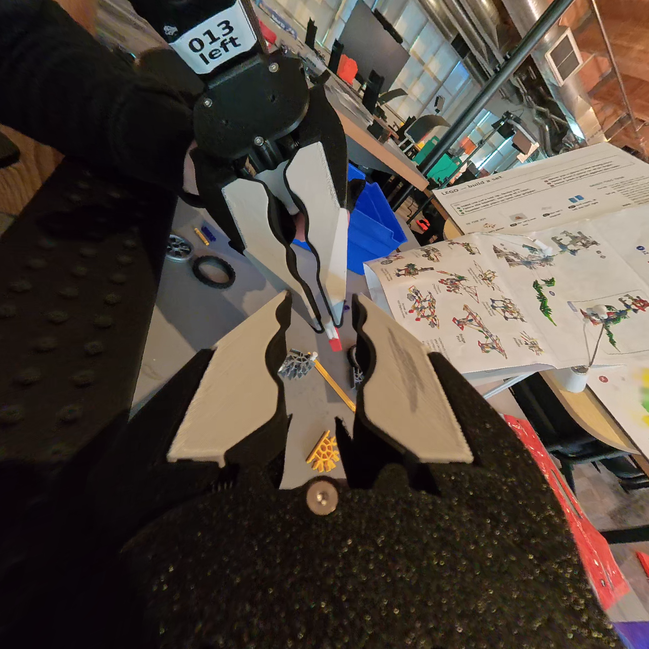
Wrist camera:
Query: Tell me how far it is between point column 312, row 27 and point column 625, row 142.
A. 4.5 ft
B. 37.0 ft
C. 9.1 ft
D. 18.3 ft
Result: D
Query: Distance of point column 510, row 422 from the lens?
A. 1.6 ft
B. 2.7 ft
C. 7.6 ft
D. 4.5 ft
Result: A
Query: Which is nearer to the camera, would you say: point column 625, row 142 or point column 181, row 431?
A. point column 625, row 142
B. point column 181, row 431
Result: B
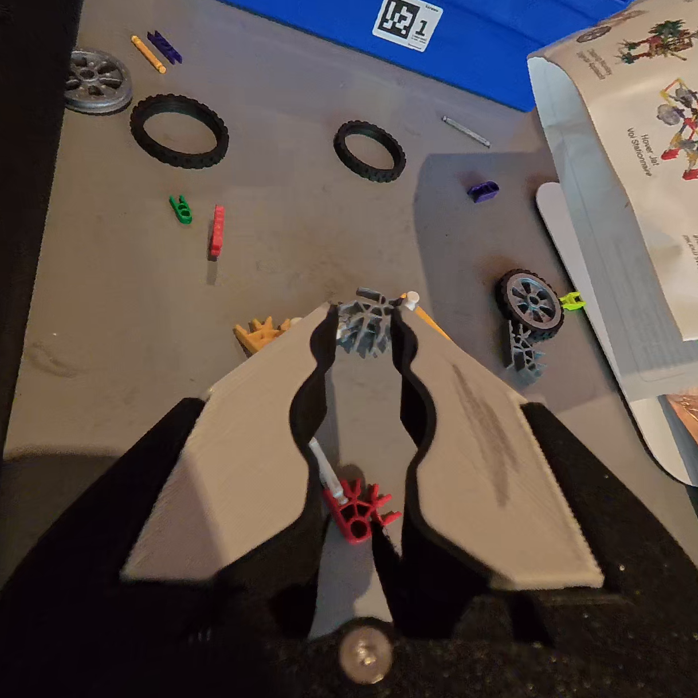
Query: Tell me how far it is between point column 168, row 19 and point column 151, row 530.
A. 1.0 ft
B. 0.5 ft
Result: A
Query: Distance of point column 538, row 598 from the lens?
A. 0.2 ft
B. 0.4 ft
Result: A
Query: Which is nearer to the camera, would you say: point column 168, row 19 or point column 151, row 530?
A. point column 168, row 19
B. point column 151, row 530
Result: B
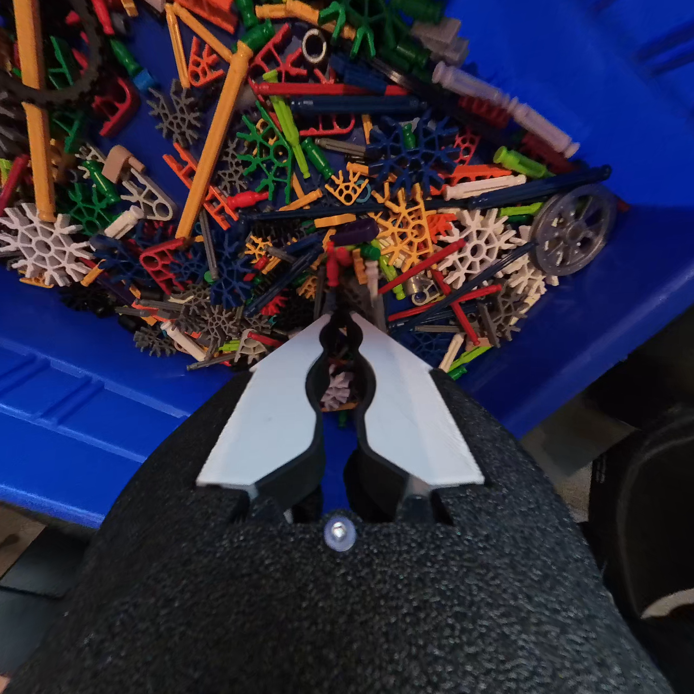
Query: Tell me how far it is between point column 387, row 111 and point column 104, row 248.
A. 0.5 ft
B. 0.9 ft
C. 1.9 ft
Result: A
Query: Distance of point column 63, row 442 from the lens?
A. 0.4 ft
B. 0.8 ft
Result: A
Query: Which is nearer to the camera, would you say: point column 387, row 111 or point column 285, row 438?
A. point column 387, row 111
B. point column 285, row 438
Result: B
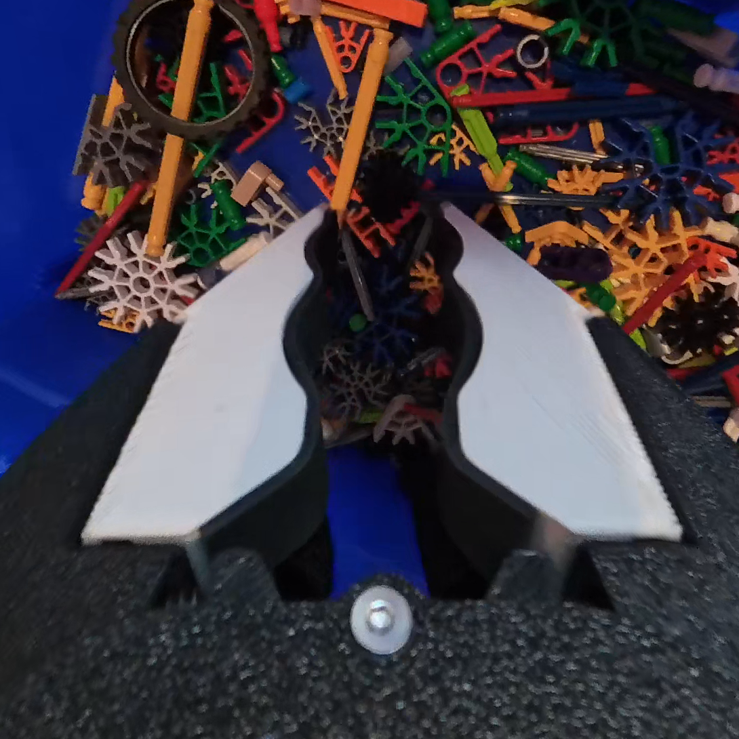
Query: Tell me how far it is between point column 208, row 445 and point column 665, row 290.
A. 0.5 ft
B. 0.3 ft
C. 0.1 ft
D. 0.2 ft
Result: A
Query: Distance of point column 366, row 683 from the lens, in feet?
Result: 0.2 ft.
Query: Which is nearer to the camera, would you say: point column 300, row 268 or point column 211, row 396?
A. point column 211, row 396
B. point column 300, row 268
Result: A
